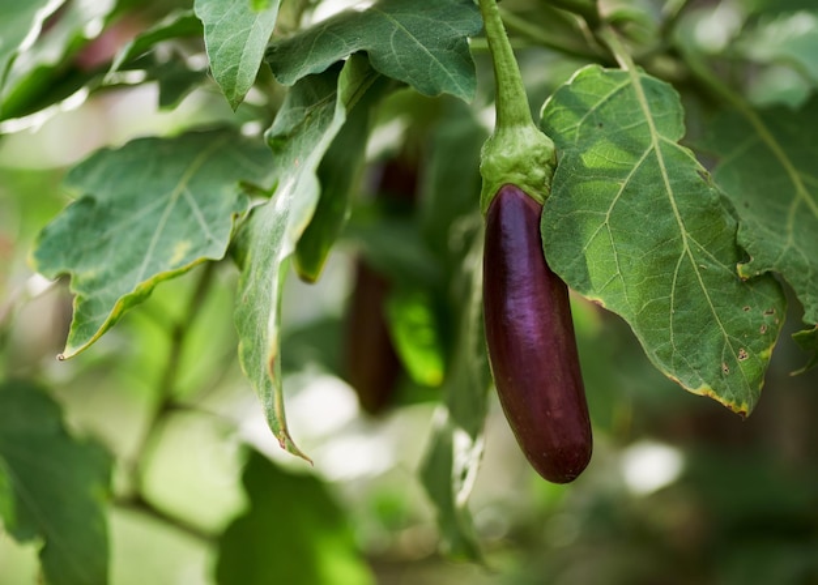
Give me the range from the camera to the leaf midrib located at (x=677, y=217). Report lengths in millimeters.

600 mm.

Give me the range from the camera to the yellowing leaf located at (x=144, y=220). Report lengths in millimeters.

675 mm.

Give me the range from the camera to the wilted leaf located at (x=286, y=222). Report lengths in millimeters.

564 mm.

